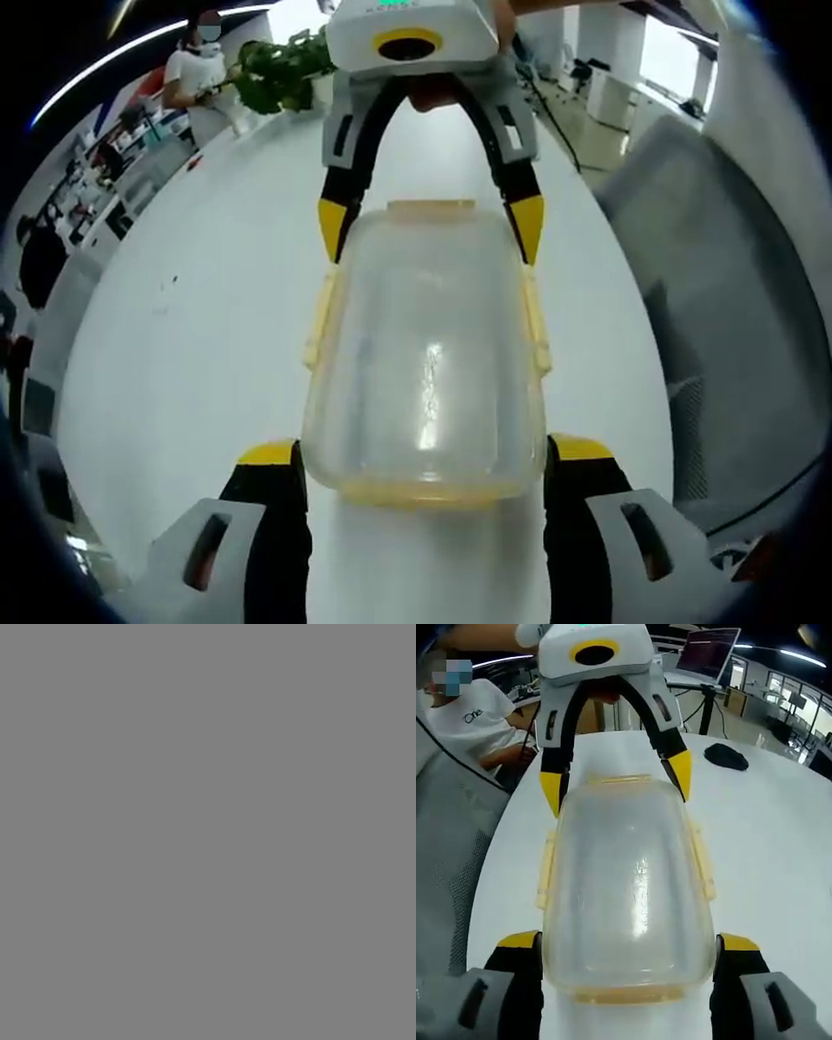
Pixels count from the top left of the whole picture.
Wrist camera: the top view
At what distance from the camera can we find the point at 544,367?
0.372 feet

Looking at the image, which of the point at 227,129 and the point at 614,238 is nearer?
the point at 614,238

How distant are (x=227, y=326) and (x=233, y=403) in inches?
3.34

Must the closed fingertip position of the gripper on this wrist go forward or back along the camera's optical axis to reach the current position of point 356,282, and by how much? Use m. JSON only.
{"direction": "forward", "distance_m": 0.022}

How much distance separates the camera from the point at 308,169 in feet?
1.24

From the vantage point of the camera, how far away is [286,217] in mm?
314

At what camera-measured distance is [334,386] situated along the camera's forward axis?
11.6 cm

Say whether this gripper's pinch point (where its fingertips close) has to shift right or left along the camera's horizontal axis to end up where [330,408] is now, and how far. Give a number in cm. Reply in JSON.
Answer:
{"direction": "left", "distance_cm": 3.7}

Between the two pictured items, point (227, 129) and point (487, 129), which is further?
point (227, 129)

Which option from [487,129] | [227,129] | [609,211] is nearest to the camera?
[487,129]

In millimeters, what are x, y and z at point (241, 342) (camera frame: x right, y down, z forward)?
(-175, 28, 223)

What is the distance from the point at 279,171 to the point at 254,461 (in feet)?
1.60

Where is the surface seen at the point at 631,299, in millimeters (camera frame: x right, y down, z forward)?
(206, -14, 217)

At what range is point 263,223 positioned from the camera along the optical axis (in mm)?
315

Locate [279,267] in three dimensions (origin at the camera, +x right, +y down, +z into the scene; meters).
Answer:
(-0.156, -0.049, 0.267)

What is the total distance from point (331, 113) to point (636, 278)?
338mm

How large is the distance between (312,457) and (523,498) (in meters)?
0.14

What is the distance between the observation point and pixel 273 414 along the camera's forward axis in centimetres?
18.7

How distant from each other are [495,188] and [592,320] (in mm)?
200

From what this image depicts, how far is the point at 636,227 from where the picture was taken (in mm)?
263

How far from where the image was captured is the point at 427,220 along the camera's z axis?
6.49 inches

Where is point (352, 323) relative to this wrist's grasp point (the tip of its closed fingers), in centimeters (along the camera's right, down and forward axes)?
(-3.2, -4.6, 0.9)

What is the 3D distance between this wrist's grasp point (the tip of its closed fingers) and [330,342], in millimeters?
56

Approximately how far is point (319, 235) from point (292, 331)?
0.12 m

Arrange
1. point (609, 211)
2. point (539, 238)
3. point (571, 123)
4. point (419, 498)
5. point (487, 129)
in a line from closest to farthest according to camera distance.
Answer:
1. point (419, 498)
2. point (487, 129)
3. point (539, 238)
4. point (609, 211)
5. point (571, 123)

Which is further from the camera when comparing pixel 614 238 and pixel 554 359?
pixel 614 238

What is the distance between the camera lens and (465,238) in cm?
15.7
